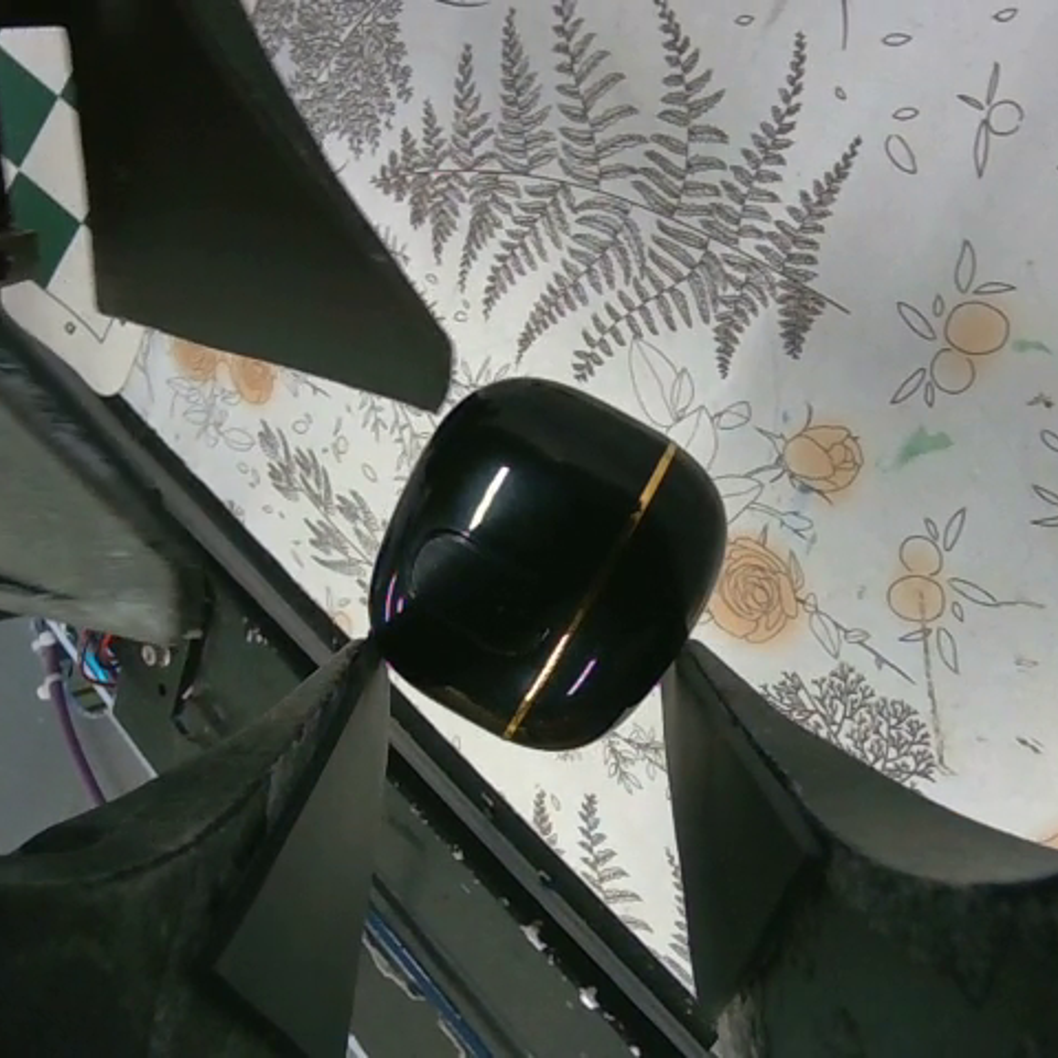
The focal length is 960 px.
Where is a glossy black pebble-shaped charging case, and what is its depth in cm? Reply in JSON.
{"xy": [552, 552], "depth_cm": 12.4}
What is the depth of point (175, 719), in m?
0.439
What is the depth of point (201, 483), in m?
0.402
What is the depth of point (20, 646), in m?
0.546
